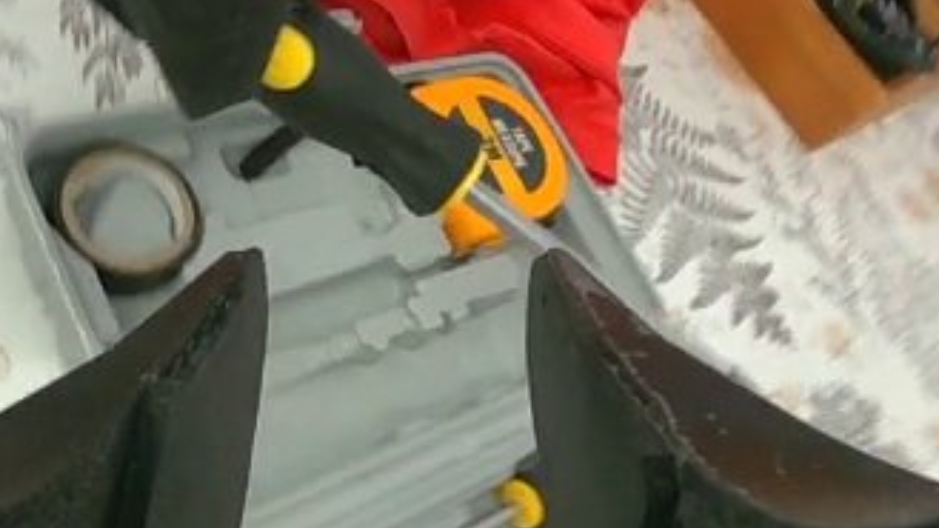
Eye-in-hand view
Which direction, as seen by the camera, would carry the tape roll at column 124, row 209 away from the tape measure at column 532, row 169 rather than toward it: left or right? left
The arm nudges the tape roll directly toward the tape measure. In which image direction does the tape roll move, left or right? right
